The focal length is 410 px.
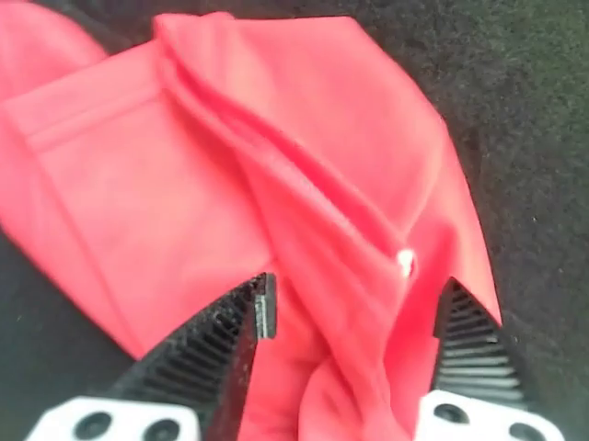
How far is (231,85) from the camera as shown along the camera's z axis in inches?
6.20

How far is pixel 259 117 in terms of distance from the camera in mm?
157

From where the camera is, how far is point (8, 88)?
159 mm

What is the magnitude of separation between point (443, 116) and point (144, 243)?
0.128 m

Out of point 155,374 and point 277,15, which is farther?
point 277,15

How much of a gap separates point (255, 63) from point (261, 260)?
0.077 m

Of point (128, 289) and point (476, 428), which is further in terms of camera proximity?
point (128, 289)

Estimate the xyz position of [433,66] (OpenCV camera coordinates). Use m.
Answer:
(0.046, -0.055, 0.148)

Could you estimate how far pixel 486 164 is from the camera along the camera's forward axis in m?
0.158

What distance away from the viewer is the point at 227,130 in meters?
0.160

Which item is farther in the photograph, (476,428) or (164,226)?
(164,226)

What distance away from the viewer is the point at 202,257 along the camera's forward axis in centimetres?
17.3

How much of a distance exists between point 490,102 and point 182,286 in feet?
0.459

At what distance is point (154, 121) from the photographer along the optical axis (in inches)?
6.54

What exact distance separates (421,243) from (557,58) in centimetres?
8.1

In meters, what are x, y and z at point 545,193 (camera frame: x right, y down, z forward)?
(0.093, -0.011, 0.161)

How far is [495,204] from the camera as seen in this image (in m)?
0.162

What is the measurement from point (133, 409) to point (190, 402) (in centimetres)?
1.1

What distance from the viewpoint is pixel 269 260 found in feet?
0.556

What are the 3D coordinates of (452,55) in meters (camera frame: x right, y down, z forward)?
(0.052, -0.058, 0.146)

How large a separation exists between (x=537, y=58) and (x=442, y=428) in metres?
0.133
